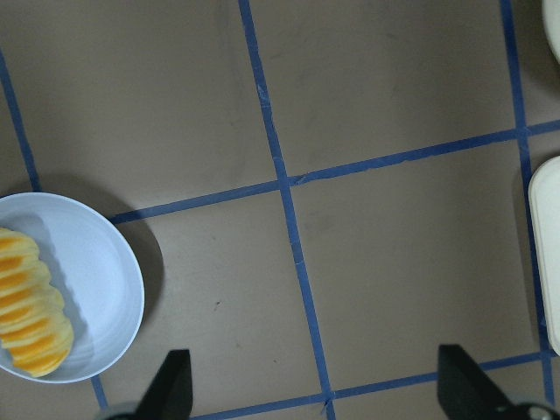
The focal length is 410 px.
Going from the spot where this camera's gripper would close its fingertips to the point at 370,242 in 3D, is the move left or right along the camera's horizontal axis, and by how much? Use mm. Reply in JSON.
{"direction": "right", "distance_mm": 79}

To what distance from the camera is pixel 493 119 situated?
15.54 inches

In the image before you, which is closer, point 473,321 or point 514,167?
point 514,167

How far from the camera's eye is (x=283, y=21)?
1.258 feet

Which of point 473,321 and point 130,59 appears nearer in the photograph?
point 130,59

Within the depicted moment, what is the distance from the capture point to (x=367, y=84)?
39.1 cm

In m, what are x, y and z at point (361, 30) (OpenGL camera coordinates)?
(0.075, 0.170, -0.383)

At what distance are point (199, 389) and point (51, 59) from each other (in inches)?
14.69

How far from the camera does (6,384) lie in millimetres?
453

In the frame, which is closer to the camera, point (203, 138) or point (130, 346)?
point (203, 138)

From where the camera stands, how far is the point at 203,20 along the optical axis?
0.385 m

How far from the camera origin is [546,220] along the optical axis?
1.339 feet

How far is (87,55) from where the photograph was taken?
392mm

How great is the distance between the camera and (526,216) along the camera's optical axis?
1.344 ft

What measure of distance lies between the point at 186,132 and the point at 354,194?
0.178 meters

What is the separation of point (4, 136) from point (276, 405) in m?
0.399

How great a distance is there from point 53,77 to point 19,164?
9.5 cm

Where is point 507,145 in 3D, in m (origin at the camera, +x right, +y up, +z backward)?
(0.221, 0.063, -0.399)

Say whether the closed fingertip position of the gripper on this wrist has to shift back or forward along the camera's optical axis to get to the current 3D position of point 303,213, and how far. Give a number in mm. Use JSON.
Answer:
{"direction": "forward", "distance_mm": 253}

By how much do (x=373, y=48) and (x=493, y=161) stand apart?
16.2cm

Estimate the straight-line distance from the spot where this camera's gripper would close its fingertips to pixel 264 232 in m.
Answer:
0.261

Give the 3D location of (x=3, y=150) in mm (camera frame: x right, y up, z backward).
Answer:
(-282, 61, -409)

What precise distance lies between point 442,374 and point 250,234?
292 millimetres

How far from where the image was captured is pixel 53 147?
40.7 cm

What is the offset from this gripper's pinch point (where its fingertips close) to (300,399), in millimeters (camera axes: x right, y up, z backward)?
(9, -151, -287)
